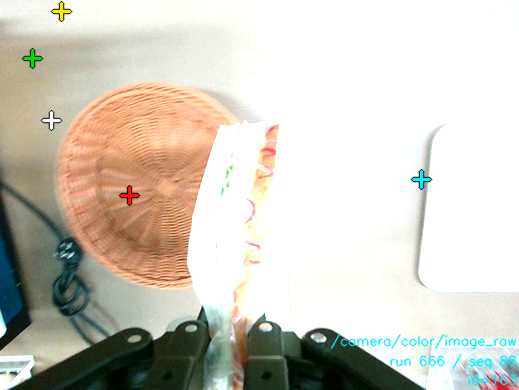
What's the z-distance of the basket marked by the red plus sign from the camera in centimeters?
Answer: Its depth is about 48.7 centimeters.
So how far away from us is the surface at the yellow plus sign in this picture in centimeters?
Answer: 43.7 centimeters from the camera.
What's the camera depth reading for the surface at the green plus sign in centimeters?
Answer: Maybe 45.4 centimeters.
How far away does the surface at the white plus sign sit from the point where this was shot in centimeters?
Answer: I'd say 47.5 centimeters.
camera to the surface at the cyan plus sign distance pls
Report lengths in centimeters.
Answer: Somewhere near 47.4 centimeters.
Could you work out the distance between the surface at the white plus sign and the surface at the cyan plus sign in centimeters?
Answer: My estimate is 56.0 centimeters.
